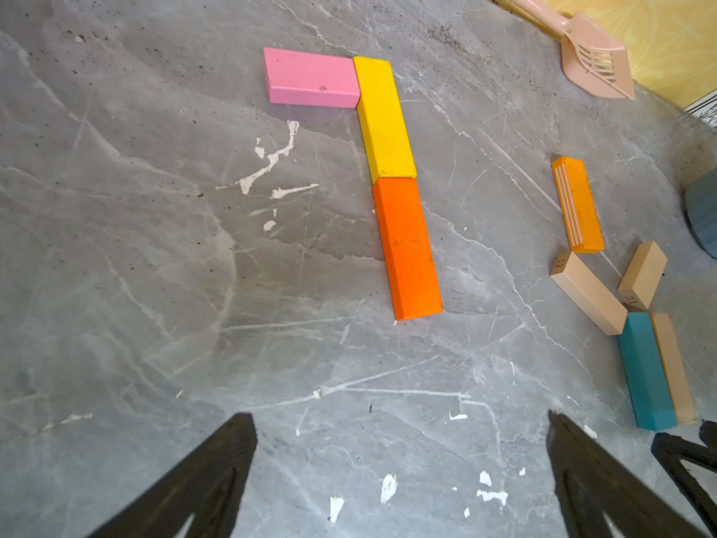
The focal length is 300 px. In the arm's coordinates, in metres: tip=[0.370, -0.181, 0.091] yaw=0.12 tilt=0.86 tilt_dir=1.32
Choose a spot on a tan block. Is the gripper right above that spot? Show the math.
Tan block: at (663, 326)
Where the gripper would land: (336, 403)
Gap right in the image ≈ 0.292 m
Gap up in the image ≈ 0.049 m
Image right, in the arm's axes = (cos(yaw), sin(yaw)) = (cos(0.12), sin(0.12)) = (0.993, 0.120)
Image up, in the arm's axes = (-sin(yaw), cos(yaw)) = (-0.120, 0.993)
Move = gap right * image right + gap up * image up = 0.292 * (0.993, 0.120) + 0.049 * (-0.120, 0.993) = (0.284, 0.084) m
Goal = tip + move = (0.370, -0.181) + (0.284, 0.084) = (0.654, -0.097) m
Length of the move = sqrt(0.284^2 + 0.084^2) = 0.296 m
Lined up (within 0.02 m)? 0.296 >= 0.02, so no
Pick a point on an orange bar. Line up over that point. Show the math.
Orange bar: at (414, 288)
Where the gripper would land: (336, 403)
Gap right in the image ≈ 0.043 m
Gap up in the image ≈ 0.062 m
Image right, in the arm's axes = (cos(yaw), sin(yaw)) = (cos(0.12), sin(0.12)) = (0.993, 0.120)
Image up, in the arm's axes = (-sin(yaw), cos(yaw)) = (-0.120, 0.993)
Move = gap right * image right + gap up * image up = 0.043 * (0.993, 0.120) + 0.062 * (-0.120, 0.993) = (0.035, 0.067) m
Goal = tip + move = (0.370, -0.181) + (0.035, 0.067) = (0.405, -0.114) m
Length of the move = sqrt(0.035^2 + 0.067^2) = 0.076 m
Lined up already (within 0.02 m)? 0.076 >= 0.02, so no
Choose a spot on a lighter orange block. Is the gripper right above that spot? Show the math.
Lighter orange block: at (570, 174)
Where the gripper would land: (336, 403)
Gap right in the image ≈ 0.208 m
Gap up in the image ≈ 0.179 m
Image right, in the arm's axes = (cos(yaw), sin(yaw)) = (cos(0.12), sin(0.12)) = (0.993, 0.120)
Image up, in the arm's axes = (-sin(yaw), cos(yaw)) = (-0.120, 0.993)
Move = gap right * image right + gap up * image up = 0.208 * (0.993, 0.120) + 0.179 * (-0.120, 0.993) = (0.185, 0.203) m
Goal = tip + move = (0.370, -0.181) + (0.185, 0.203) = (0.555, 0.022) m
Length of the move = sqrt(0.185^2 + 0.203^2) = 0.275 m
Lined up (within 0.02 m)? 0.275 >= 0.02, so no
